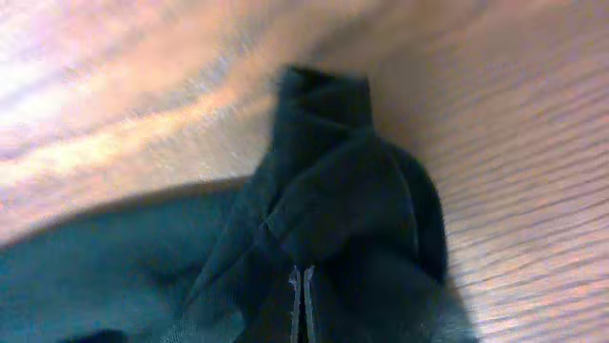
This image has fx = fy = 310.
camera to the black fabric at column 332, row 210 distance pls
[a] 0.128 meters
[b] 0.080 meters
a
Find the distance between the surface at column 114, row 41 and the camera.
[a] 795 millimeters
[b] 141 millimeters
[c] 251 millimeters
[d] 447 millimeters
b
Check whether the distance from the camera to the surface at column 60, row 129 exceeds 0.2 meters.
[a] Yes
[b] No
b
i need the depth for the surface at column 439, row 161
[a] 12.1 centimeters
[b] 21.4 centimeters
a
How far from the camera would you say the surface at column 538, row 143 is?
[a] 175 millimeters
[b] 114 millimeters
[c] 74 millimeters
b
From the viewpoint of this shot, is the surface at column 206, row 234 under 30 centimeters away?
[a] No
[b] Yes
b
